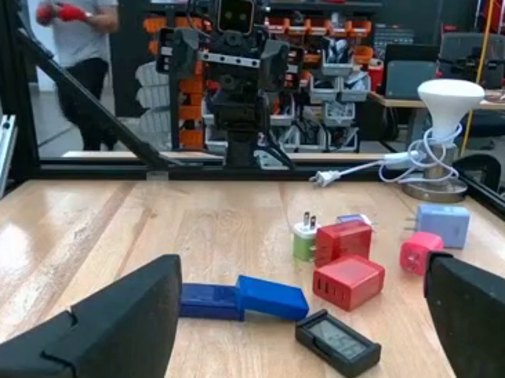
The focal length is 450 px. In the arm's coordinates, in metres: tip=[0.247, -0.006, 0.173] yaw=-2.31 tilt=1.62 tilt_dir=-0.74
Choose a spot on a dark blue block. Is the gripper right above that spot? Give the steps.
Dark blue block: at (276, 298)
Going straight down, the gripper lands: below the picture
Gap right in the picture ≈ 0.008 m
Gap up in the picture ≈ 0.241 m
Picture right, in the arm's axes = (cos(yaw), sin(yaw)) = (cos(-2.31), sin(-2.31)) = (-0.674, -0.739)
Picture up, in the arm's axes = (-sin(yaw), cos(yaw)) = (0.739, -0.674)
Move = gap right · picture right + gap up · picture up = 0.008 · (-0.674, -0.739) + 0.241 · (0.739, -0.674) = (0.173, -0.168) m
Goal = tip + move = (0.247, -0.006) + (0.173, -0.168) = (0.420, -0.174) m
Distance to move = √(0.173² + (-0.168)²) = 0.241 m
Lined up (within 0.02 m)? 0.241 ≥ 0.02, so no
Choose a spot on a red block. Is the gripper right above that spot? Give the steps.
Red block: at (349, 280)
Going straight down, the gripper lands: below the picture
Gap right in the picture ≈ 0.076 m
Gap up in the picture ≈ 0.268 m
Picture right, in the arm's axes = (cos(yaw), sin(yaw)) = (cos(-2.31), sin(-2.31)) = (-0.674, -0.739)
Picture up, in the arm's axes = (-sin(yaw), cos(yaw)) = (0.739, -0.674)
Move = gap right · picture right + gap up · picture up = 0.076 · (-0.674, -0.739) + 0.268 · (0.739, -0.674) = (0.147, -0.237) m
Goal = tip + move = (0.247, -0.006) + (0.147, -0.237) = (0.394, -0.243) m
Distance to move = √(0.147² + (-0.237)²) = 0.279 m
Lined up (within 0.02 m)? 0.279 ≥ 0.02, so no
